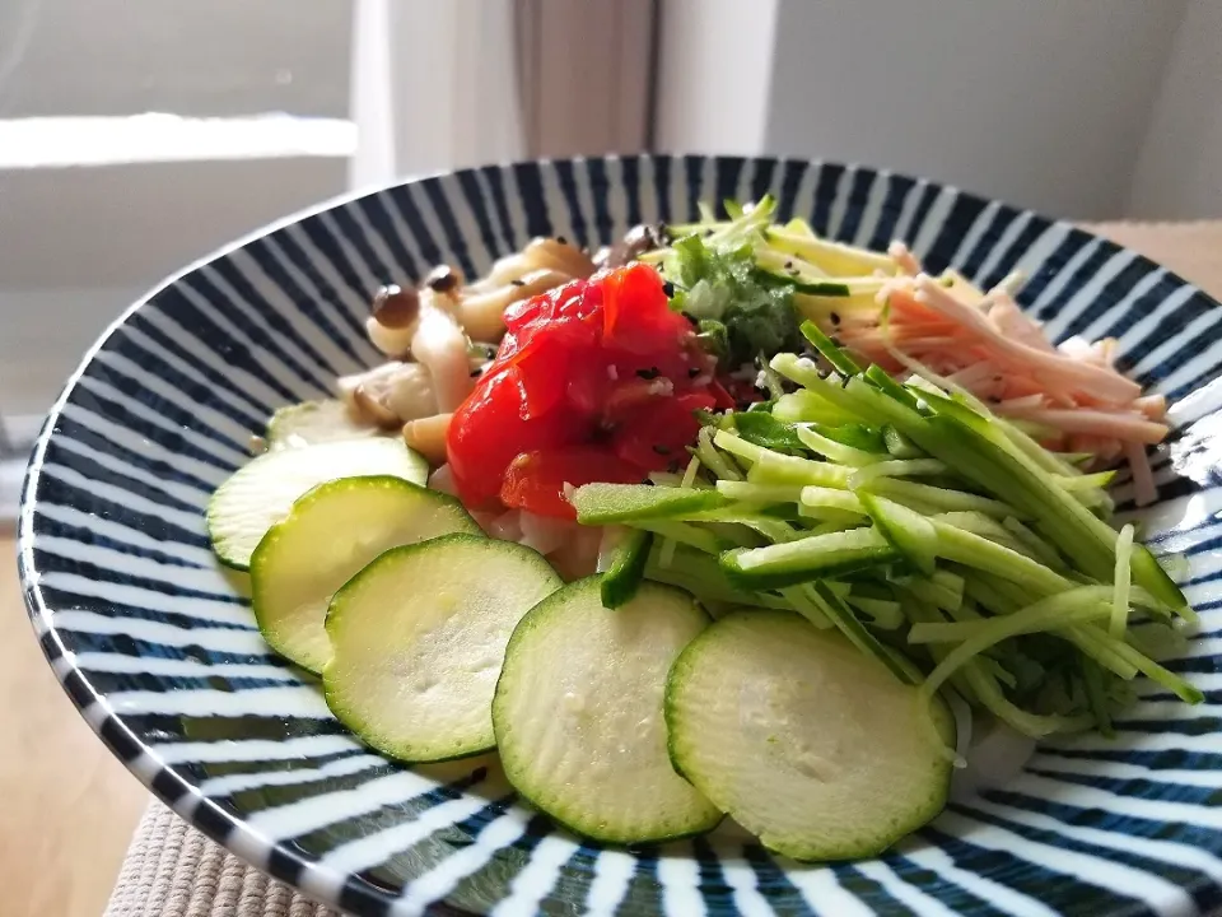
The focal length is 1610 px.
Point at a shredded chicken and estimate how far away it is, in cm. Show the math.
Location: (1008, 364)
Endpoints: (876, 298), (1161, 441)
Apparent size = sqrt((1161 - 876)^2 + (441 - 298)^2) = 319 px
Real size ≈ 5.8 cm
Distance = focal length * real size / apparent size = 1610 * 5.8 / 319 = 29.3 cm
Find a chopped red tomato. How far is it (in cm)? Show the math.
Location: (582, 394)
Endpoints: (457, 485), (686, 320)
Apparent size = sqrt((686 - 457)^2 + (485 - 320)^2) = 282 px
Real size ≈ 4.9 cm
Distance = focal length * real size / apparent size = 1610 * 4.9 / 282 = 28.0 cm
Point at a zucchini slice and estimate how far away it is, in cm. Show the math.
Location: (803, 738)
Endpoints: (676, 661), (936, 814)
Apparent size = sqrt((936 - 676)^2 + (814 - 661)^2) = 302 px
Real size ≈ 4.3 cm
Distance = focal length * real size / apparent size = 1610 * 4.3 / 302 = 22.9 cm
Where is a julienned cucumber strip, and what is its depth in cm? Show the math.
Location: (1017, 485)
Endpoints: (854, 378), (1185, 603)
Apparent size = sqrt((1185 - 854)^2 + (603 - 378)^2) = 400 px
Real size ≈ 6.3 cm
Distance = focal length * real size / apparent size = 1610 * 6.3 / 400 = 25.4 cm
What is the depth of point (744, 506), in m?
0.254
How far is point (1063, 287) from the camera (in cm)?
33.2
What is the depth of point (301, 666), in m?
0.255
